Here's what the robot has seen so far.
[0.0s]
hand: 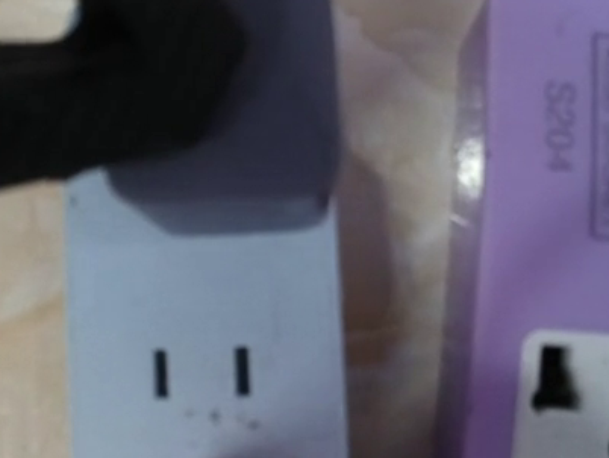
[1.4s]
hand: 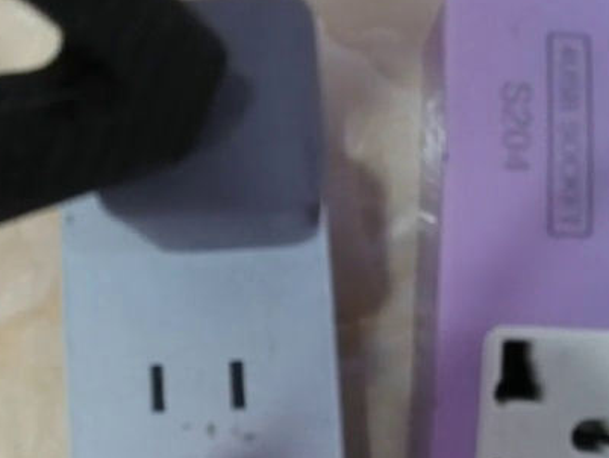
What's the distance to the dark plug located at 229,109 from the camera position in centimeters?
9.1
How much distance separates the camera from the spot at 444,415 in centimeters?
11.8
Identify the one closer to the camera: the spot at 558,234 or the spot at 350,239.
spot at 558,234
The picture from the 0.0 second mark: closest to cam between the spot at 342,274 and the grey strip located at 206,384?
grey strip located at 206,384
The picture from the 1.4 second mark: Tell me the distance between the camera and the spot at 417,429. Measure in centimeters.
13.4
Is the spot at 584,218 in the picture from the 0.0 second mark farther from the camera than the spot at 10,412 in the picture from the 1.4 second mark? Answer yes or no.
No
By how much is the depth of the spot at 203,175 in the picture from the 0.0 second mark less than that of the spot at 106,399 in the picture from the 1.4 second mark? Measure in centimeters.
3.3
